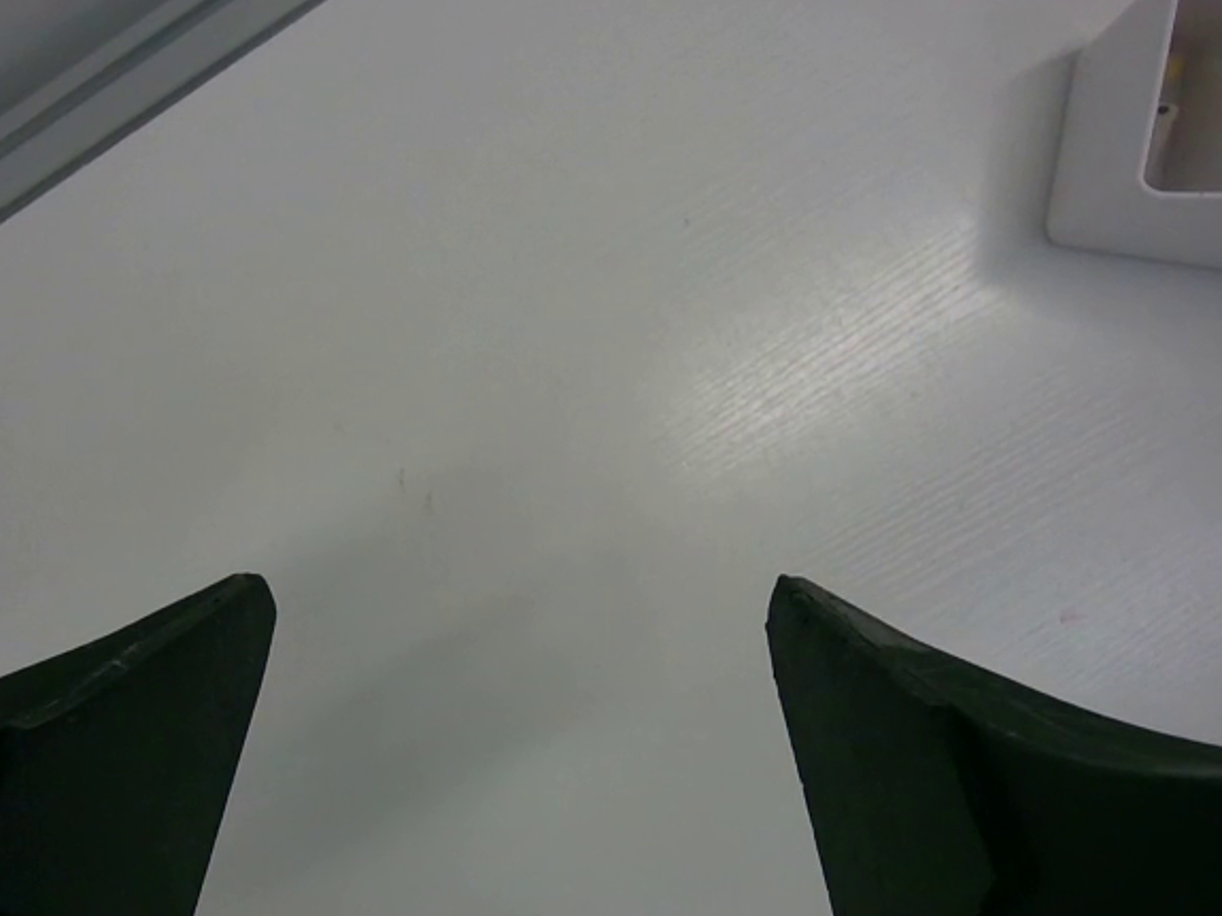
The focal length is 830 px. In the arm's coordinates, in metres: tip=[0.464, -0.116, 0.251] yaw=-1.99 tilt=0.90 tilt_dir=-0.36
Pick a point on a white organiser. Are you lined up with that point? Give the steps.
White organiser: at (1106, 202)
Where the gripper would land if lowered straight down: (573, 541)
Offset right in the picture ≈ 0.213 m
Offset up in the picture ≈ 0.134 m
Picture right, in the arm's axes = (cos(yaw), sin(yaw)) = (cos(-1.99), sin(-1.99)) = (-0.407, -0.913)
Picture up, in the arm's axes = (-sin(yaw), cos(yaw)) = (0.913, -0.407)
Move = offset right × picture right + offset up × picture up = 0.213 × (-0.407, -0.913) + 0.134 × (0.913, -0.407) = (0.036, -0.249) m
Goal = tip + move = (0.464, -0.116) + (0.036, -0.249) = (0.500, -0.365) m
Distance to move = √(0.036² + (-0.249)²) = 0.252 m
Lined up (within 0.02 m)? 0.252 ≥ 0.02, so no
